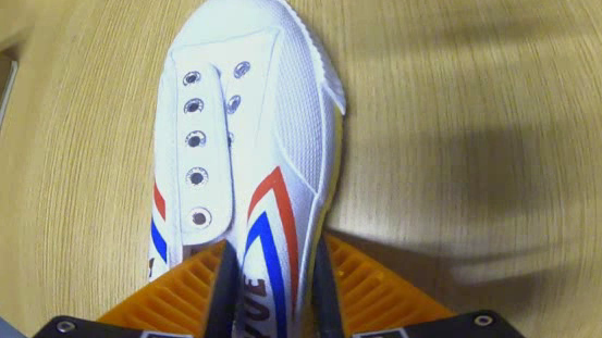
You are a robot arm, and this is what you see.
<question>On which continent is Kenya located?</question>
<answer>Kenya is located in Africa.</answer>
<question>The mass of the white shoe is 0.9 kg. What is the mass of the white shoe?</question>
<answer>The mass of the white shoe is 0.9 kg.</answer>
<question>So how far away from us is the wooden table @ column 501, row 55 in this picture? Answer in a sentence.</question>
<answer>The range from the camera to the wooden table @ column 501, row 55 is 16.3 cm.</answer>
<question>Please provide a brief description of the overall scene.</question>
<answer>A white shoe with red and blue markings rests on a light brown surface with a wood-grain appearance. Two orange gripper fingers with dark parts extend from the bottom edge of the photo towards the shoe.</answer>
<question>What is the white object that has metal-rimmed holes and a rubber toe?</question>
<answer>It is a shoe.</answer>
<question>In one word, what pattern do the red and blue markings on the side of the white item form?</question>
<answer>Stripes</answer>
